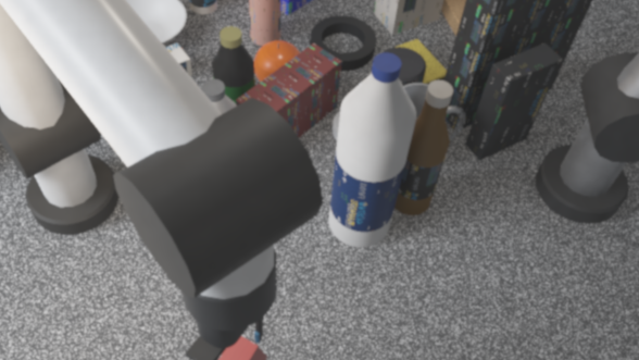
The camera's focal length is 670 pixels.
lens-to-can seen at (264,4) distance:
1098 millimeters
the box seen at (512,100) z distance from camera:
951 millimeters
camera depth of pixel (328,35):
1198 millimeters
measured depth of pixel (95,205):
923 millimeters
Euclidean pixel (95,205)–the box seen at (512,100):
599 millimeters
